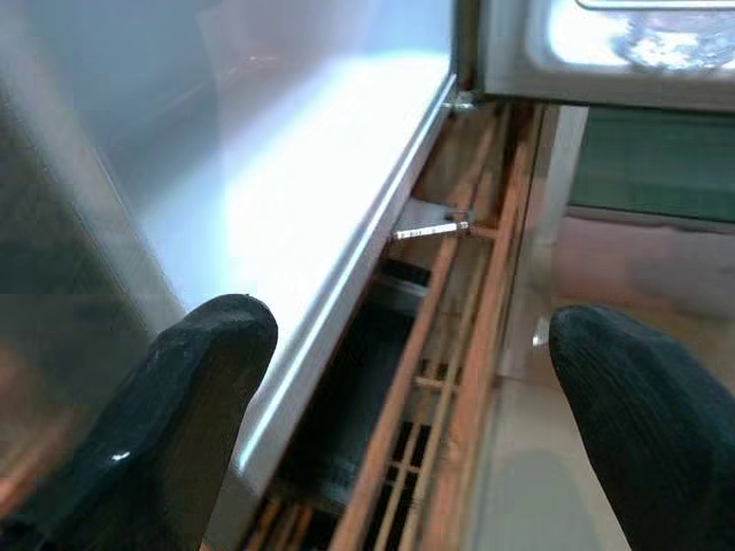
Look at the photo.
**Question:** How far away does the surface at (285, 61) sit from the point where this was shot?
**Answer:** About 439 millimetres.

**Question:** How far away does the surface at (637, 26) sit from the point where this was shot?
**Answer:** About 327 millimetres.

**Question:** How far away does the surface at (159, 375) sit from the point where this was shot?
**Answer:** About 66 millimetres.

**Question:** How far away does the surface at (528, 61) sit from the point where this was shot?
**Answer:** About 381 millimetres.

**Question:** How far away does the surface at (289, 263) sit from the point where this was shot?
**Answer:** About 230 millimetres.

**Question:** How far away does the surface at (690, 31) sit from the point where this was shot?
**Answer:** About 323 millimetres.

